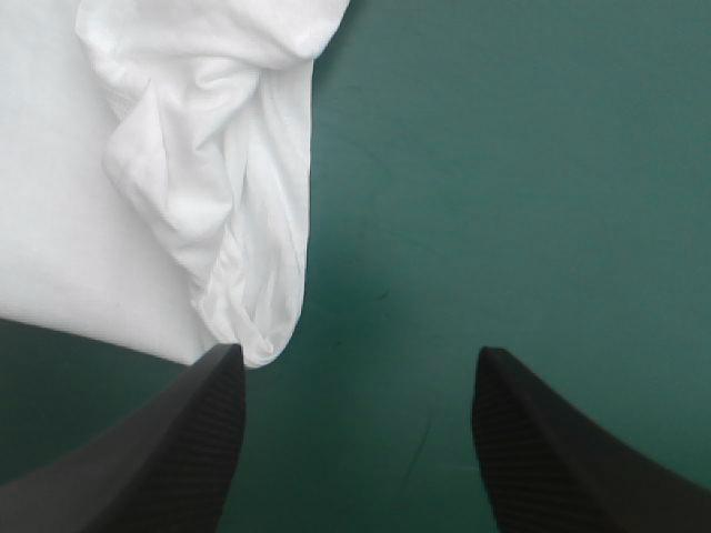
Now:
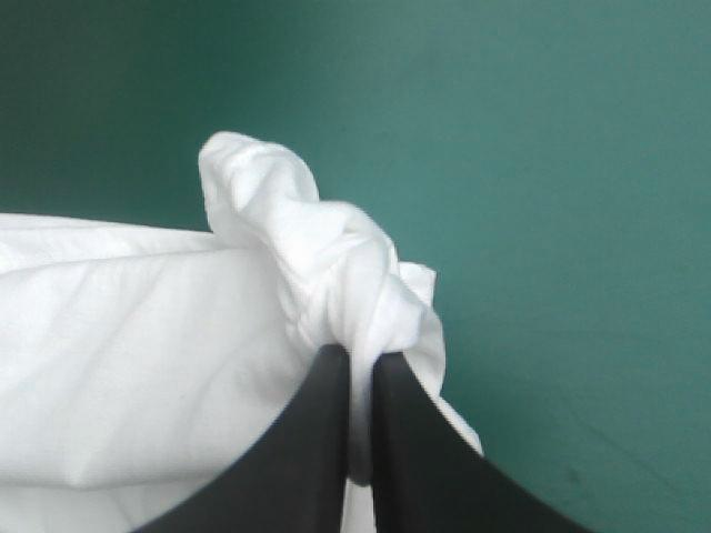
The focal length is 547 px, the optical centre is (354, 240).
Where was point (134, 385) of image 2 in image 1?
out of view
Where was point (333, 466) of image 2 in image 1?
on the gripper
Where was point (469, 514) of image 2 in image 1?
on the gripper
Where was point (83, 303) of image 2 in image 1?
out of view
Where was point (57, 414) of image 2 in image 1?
out of view
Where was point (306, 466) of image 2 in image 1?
on the gripper
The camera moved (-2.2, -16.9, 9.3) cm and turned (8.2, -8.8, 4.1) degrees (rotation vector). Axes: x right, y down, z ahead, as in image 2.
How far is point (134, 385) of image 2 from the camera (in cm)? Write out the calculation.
In image 1: out of view, so can't triangulate
Depth ≈ 17.8 cm
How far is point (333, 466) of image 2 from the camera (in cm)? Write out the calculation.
In image 1: it moves with the camera, so can't triangulate
Depth ≈ 7.8 cm
